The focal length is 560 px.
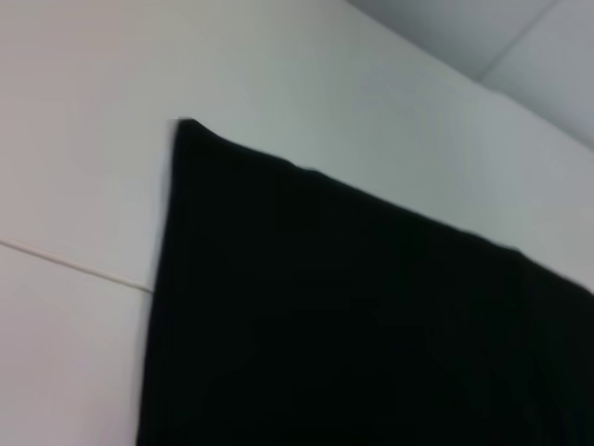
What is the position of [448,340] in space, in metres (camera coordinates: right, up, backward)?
(0.109, -0.079, -0.392)

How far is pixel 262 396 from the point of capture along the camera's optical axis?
28.2 cm

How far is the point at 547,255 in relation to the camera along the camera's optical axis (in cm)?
57.0

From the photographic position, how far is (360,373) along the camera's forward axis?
32.7 centimetres

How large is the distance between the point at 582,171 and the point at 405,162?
41.4 cm

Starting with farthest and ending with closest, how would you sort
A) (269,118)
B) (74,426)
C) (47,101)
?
(269,118), (47,101), (74,426)

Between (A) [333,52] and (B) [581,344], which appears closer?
(B) [581,344]

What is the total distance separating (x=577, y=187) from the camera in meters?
0.76

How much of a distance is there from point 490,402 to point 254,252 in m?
0.18

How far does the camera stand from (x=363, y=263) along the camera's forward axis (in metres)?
0.40

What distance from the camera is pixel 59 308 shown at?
25.8cm

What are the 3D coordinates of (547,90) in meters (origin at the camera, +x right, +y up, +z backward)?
(0.412, 0.219, -0.917)

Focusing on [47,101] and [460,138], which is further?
[460,138]

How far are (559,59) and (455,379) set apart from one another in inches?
27.50

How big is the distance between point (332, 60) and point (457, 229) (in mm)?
231

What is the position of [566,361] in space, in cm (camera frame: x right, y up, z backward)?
(21.8, -10.7, -45.2)

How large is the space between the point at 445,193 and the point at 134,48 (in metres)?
0.31

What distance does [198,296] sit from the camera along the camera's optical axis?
11.85 inches

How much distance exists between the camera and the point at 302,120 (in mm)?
488

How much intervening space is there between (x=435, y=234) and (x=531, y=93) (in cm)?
56.3

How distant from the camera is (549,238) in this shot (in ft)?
1.98

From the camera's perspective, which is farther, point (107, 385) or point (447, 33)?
point (447, 33)

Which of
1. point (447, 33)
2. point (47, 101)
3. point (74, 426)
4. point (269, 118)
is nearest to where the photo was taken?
point (74, 426)
